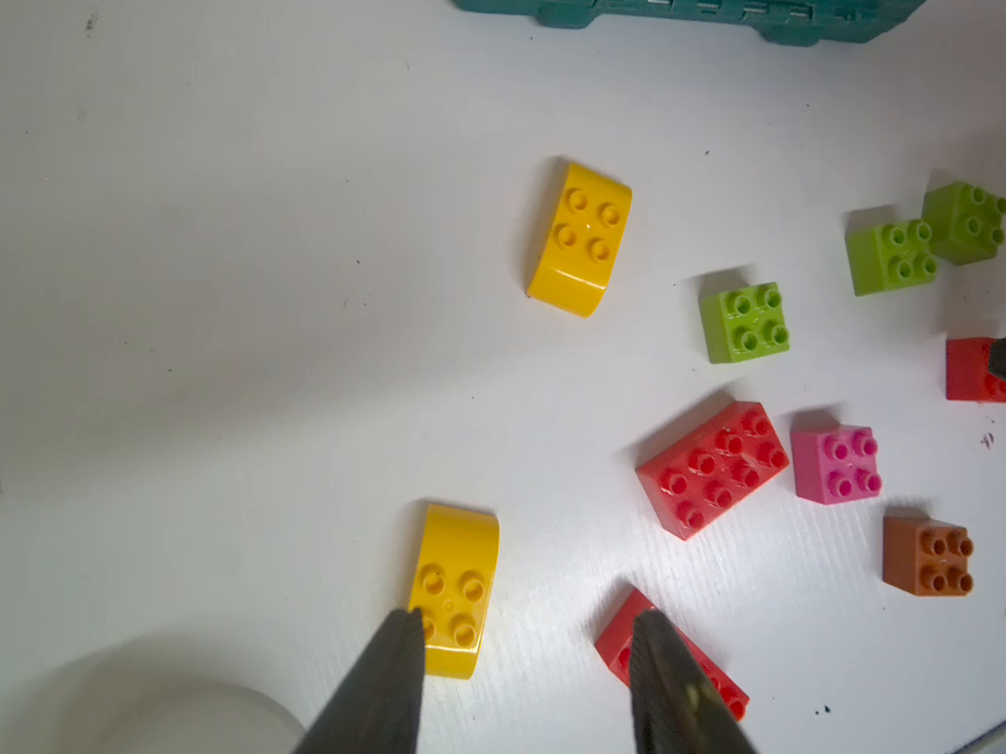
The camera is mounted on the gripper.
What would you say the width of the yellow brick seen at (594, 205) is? 3.1 centimeters
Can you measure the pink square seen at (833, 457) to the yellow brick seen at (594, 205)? 15.8 centimeters
